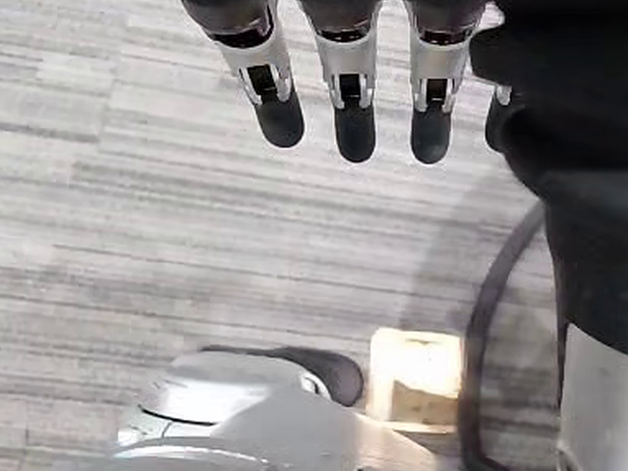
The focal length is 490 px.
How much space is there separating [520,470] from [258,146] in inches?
19.54

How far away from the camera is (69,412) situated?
0.587 m

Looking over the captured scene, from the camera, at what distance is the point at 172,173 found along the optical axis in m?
0.638

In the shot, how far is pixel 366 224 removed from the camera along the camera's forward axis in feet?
1.995

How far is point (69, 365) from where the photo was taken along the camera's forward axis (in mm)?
599

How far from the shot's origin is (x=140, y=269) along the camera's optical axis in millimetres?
615

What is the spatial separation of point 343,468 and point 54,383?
0.546 m

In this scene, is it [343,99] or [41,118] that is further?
[41,118]

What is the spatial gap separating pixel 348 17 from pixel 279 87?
0.037 m

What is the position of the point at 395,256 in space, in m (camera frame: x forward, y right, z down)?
(0.596, 0.100, 0.026)

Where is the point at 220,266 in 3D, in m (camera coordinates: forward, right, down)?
(0.608, -0.105, 0.038)

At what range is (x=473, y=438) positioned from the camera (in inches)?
21.02

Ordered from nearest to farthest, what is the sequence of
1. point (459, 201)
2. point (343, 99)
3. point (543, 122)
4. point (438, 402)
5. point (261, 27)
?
point (543, 122) < point (261, 27) < point (343, 99) < point (438, 402) < point (459, 201)

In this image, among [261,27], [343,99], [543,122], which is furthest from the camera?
[343,99]

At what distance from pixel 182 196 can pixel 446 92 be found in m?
0.504

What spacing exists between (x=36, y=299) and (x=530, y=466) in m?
0.591

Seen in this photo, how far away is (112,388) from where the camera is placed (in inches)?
23.15

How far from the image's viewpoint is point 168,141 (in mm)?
647

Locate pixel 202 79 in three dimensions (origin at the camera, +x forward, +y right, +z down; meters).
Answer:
(0.663, -0.130, -0.188)

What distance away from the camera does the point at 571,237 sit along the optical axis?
2.48 inches

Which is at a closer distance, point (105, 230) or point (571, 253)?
point (571, 253)

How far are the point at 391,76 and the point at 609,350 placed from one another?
63.1 cm
